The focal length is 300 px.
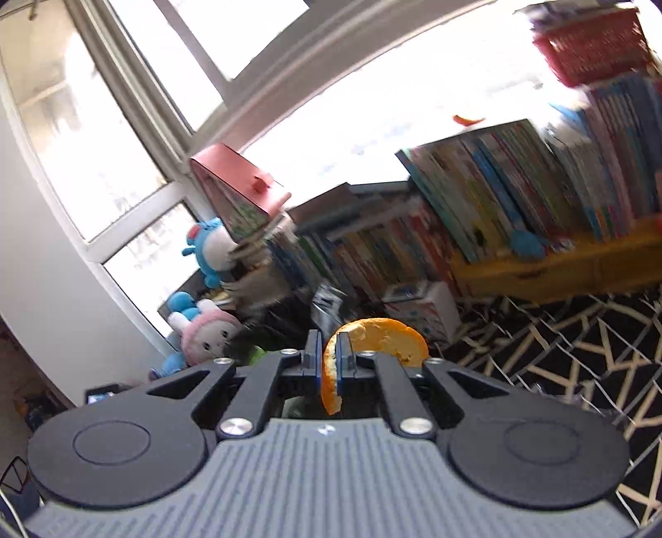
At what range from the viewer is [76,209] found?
70.0 centimetres

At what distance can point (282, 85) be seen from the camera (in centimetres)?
60.5

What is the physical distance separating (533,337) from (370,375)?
45.4 cm

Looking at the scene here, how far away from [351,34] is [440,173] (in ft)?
1.073

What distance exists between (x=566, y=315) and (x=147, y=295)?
105.1 centimetres

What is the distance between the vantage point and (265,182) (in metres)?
0.688

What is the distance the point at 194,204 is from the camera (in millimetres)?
989

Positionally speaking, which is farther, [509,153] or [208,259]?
[208,259]

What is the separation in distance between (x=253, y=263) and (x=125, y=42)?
972 mm

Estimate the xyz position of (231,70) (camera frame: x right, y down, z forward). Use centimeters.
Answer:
(-23.8, -47.9, 63.2)

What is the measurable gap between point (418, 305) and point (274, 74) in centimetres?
56.3

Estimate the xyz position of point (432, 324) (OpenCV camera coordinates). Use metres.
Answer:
(0.187, 0.109, 0.521)

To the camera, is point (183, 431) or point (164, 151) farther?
point (164, 151)

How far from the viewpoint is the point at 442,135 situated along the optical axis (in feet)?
1.468

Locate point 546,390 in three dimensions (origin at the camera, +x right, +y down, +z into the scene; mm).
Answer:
(302, 175, 318)

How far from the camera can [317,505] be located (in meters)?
0.035

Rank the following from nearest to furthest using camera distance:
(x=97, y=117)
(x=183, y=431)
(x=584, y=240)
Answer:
(x=183, y=431) → (x=584, y=240) → (x=97, y=117)

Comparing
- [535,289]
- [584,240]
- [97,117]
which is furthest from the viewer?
[97,117]

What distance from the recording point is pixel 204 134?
2.597ft

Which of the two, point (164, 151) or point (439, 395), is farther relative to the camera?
point (164, 151)

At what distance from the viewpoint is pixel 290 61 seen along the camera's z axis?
1.792 feet

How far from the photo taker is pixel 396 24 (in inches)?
17.00

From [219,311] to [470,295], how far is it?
0.581m
